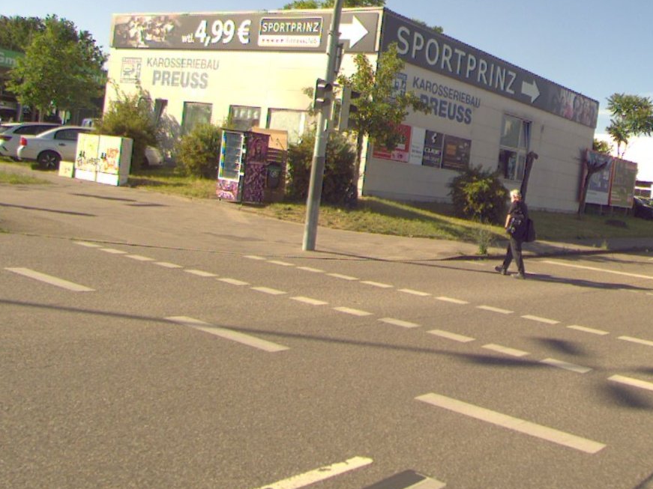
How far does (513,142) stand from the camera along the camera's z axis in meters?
31.4

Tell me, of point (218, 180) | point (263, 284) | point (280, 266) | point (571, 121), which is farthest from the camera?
point (571, 121)

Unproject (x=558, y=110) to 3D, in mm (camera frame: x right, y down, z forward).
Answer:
(11047, -6167, 33916)

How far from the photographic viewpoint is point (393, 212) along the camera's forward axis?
74.8ft

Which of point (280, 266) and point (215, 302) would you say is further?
point (280, 266)

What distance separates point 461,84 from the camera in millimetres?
27768

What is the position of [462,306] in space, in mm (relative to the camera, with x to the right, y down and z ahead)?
(1871, 833, 10101)

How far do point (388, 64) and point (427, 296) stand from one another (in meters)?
11.8

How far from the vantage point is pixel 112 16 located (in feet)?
112

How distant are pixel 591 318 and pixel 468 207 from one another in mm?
14331

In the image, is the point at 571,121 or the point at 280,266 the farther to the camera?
the point at 571,121

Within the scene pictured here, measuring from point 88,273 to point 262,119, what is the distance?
1827 cm

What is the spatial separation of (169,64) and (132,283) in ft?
76.4

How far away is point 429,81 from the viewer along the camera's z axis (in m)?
26.2

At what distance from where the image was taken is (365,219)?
20446mm

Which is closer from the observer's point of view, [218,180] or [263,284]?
[263,284]

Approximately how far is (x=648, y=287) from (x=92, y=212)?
12259 mm

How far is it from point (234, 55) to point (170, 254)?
17.5 meters

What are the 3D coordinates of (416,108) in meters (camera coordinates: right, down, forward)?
(2.59, -3.79, 21.32)

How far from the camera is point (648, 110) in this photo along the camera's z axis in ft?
130

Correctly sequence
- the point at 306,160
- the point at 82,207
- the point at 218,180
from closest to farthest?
1. the point at 82,207
2. the point at 306,160
3. the point at 218,180

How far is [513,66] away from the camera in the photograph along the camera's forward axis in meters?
30.2

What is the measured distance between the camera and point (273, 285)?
34.6ft
